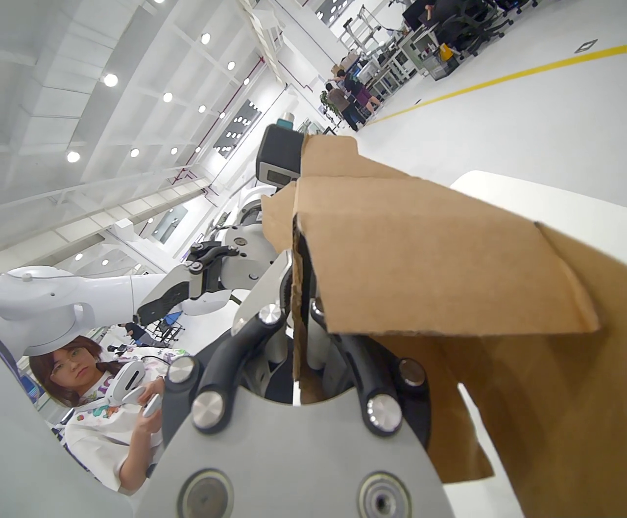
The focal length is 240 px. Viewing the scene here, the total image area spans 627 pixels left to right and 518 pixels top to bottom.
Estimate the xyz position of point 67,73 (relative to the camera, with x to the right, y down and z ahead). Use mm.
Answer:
(-3513, -2476, 3017)

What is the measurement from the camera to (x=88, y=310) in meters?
0.39

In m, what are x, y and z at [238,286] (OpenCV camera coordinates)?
(-0.064, 0.038, 0.210)

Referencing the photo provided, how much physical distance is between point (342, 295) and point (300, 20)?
618.7 cm

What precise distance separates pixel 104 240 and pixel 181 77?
12.618 feet

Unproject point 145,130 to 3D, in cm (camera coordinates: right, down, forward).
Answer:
(-357.8, -247.9, 494.6)

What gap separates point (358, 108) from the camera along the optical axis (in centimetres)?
418.4

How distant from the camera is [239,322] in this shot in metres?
0.09

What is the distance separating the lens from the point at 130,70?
366.2 cm

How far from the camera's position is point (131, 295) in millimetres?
419

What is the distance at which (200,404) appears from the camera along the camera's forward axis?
59 mm

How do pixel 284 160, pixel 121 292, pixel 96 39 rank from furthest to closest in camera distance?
pixel 96 39
pixel 121 292
pixel 284 160

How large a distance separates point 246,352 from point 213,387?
0.046ft

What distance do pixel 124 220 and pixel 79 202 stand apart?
2.897 ft

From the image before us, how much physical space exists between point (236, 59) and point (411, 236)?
25.030ft

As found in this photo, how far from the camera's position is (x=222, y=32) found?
4.77 meters

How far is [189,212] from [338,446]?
6.87 meters

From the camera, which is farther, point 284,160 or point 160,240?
point 160,240

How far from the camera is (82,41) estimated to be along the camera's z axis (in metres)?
2.90

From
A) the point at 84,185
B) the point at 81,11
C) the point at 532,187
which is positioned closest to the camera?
the point at 532,187

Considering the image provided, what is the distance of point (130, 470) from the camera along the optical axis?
1.996 feet

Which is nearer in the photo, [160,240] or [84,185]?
[84,185]

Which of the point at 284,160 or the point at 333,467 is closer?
the point at 333,467
